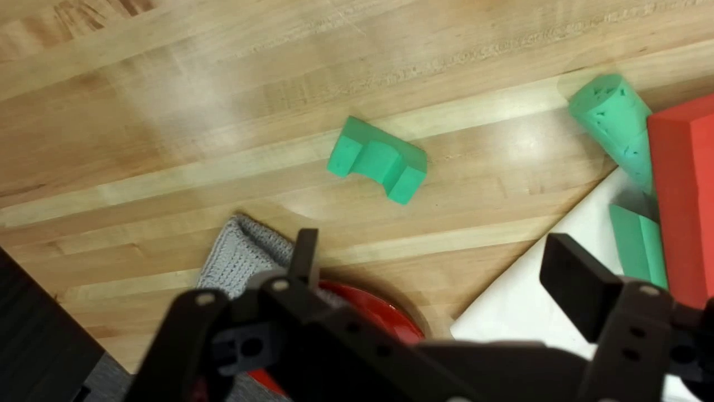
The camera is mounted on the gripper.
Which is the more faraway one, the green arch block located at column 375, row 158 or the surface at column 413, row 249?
The surface at column 413, row 249.

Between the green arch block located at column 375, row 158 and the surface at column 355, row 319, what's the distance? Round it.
26 cm.

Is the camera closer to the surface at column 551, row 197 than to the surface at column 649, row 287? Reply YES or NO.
NO.

